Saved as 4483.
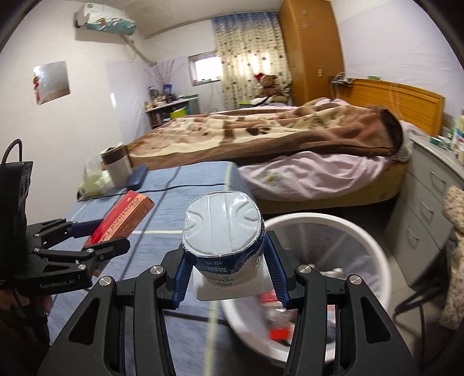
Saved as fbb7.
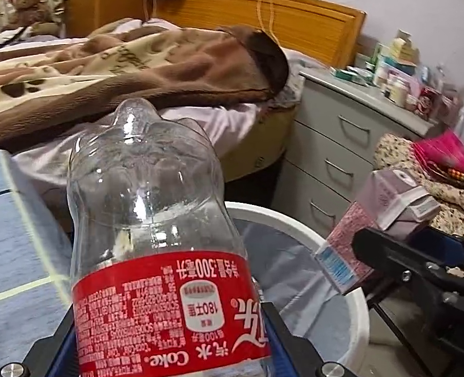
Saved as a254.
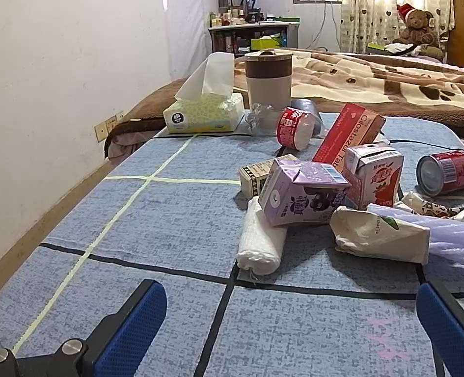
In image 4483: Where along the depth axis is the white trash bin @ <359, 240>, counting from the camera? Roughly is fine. The depth is 22 cm.
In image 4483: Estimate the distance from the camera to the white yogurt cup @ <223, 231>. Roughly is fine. It's 9 cm away.
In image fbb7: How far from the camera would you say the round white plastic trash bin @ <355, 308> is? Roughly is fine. The depth is 26 cm.
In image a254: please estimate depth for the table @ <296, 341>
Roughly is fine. Around 19 cm.
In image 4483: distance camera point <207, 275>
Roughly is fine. Close to 10 cm.
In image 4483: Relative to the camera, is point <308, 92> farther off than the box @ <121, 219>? yes
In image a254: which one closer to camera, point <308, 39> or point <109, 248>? It looks like point <109, 248> is nearer.
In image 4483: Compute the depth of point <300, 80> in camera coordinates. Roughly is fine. Approximately 174 cm.
